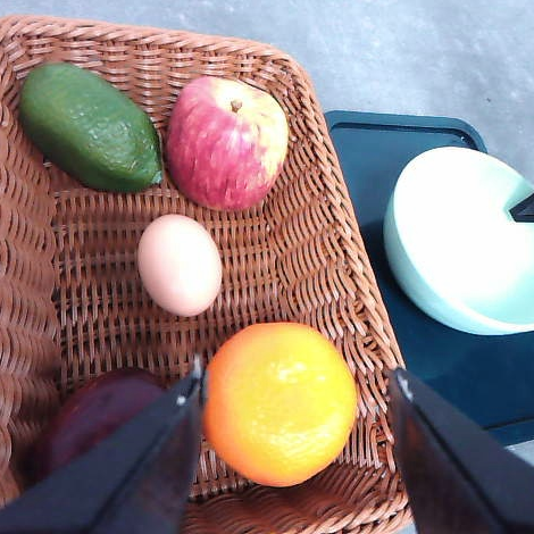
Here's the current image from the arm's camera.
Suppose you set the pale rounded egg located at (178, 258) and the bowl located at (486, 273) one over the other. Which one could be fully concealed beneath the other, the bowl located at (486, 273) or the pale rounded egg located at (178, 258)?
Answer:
the pale rounded egg
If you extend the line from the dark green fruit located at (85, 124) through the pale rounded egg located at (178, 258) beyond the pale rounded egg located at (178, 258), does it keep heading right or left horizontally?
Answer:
right
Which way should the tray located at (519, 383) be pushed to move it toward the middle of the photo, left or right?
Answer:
left
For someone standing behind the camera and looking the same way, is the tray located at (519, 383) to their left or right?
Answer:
right
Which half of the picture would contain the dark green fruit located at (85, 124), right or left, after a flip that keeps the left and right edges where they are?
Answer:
left
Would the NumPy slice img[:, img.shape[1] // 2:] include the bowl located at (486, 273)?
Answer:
yes
